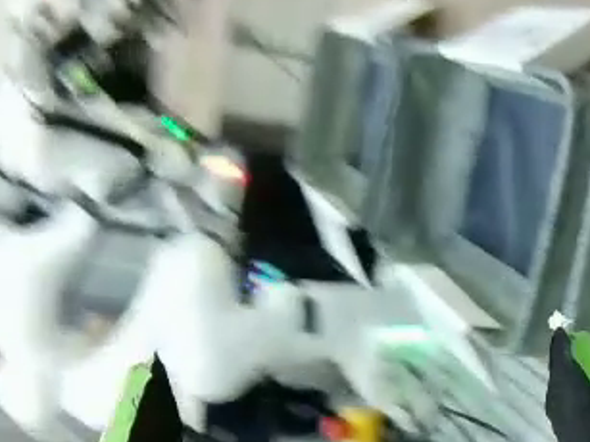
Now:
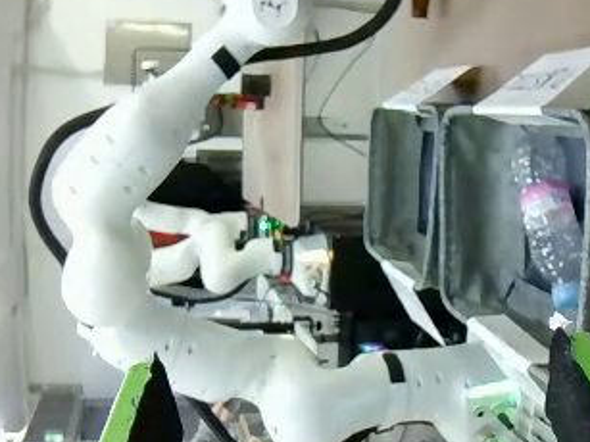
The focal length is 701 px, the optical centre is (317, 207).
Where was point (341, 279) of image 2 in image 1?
[255, 201]
